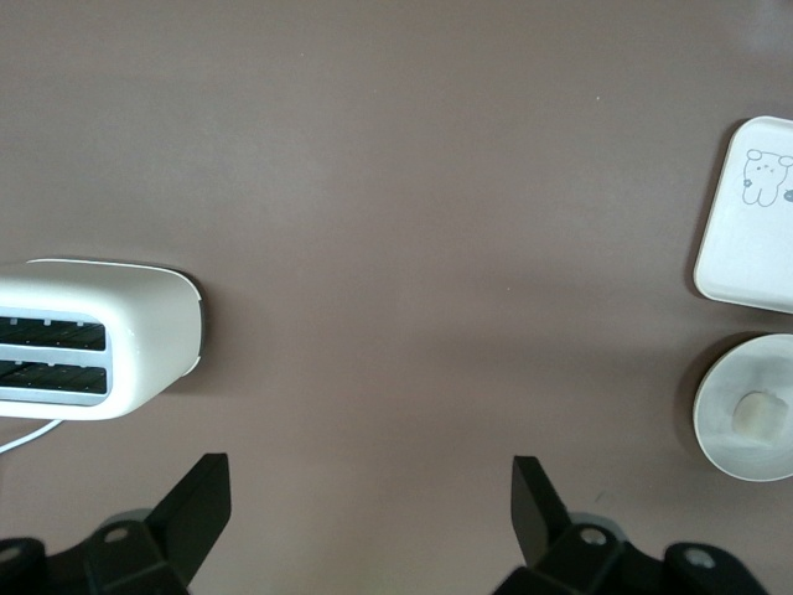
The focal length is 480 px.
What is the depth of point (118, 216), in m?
0.565
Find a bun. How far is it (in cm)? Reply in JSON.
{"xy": [758, 413], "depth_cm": 61.0}
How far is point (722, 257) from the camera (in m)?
0.588
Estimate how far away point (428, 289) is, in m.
0.590
